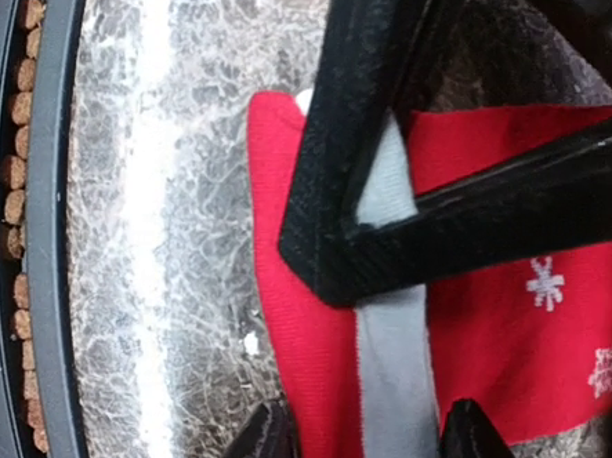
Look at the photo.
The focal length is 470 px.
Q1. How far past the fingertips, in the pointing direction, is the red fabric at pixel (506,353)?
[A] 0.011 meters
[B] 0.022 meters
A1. B

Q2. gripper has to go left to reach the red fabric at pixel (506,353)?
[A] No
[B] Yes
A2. A

